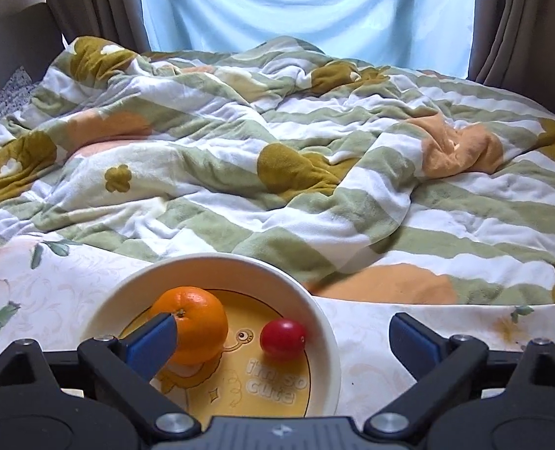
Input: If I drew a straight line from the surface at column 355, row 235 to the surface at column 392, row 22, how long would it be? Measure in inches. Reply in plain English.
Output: Measured point to point, the surface at column 355, row 235 and the surface at column 392, row 22 are 39.7 inches apart.
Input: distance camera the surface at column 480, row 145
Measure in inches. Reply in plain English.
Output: The distance between the camera and the surface at column 480, row 145 comes out to 26.1 inches.
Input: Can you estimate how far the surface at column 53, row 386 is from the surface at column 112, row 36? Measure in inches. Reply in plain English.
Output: distance from the surface at column 112, row 36 to the surface at column 53, row 386 is roughly 61.2 inches
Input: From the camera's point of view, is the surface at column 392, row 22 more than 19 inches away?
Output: yes
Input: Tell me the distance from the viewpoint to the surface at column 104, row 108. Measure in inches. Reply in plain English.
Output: In camera coordinates, the surface at column 104, row 108 has a depth of 31.4 inches.
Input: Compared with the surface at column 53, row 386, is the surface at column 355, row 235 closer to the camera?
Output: no
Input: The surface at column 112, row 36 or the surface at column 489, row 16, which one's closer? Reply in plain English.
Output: Of the surface at column 489, row 16 and the surface at column 112, row 36, the shallower in depth is the surface at column 489, row 16.
